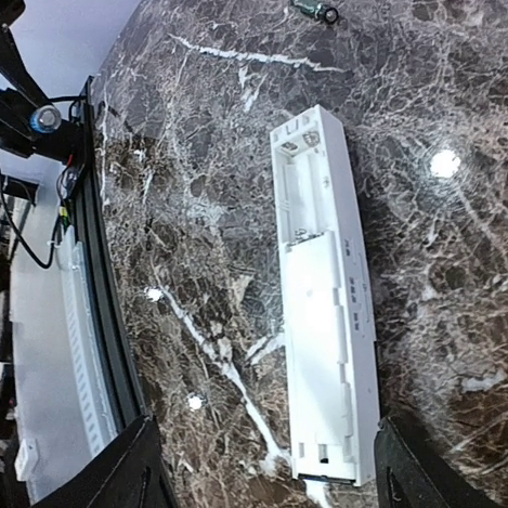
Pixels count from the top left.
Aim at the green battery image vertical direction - Up
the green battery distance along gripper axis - 174 mm
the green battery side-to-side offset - Right 23 mm
